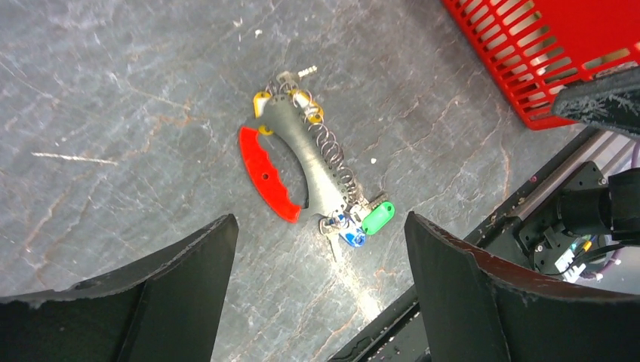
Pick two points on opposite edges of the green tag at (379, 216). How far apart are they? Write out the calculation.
Real size: about 4.8 cm
Edge pixels: (364, 231), (392, 205)
Apparent size = sqrt((392 - 364)^2 + (231 - 205)^2) = 38 px
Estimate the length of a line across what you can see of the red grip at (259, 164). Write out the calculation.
Real size: about 11.5 cm
Edge pixels: (240, 129), (292, 223)
Apparent size = sqrt((292 - 240)^2 + (223 - 129)^2) = 107 px
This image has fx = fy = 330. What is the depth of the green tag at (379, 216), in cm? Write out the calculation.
Depth = focal length * real size / apparent size = 330 * 4.8 / 38 = 41.7 cm
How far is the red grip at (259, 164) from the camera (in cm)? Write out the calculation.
Depth = focal length * real size / apparent size = 330 * 11.5 / 107 = 35.5 cm
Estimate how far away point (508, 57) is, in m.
0.425
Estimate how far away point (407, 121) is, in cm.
42.1
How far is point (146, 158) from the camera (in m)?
0.324
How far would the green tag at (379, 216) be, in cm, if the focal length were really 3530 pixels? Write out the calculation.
Depth = focal length * real size / apparent size = 3530 * 4.8 / 38 = 445.9 cm
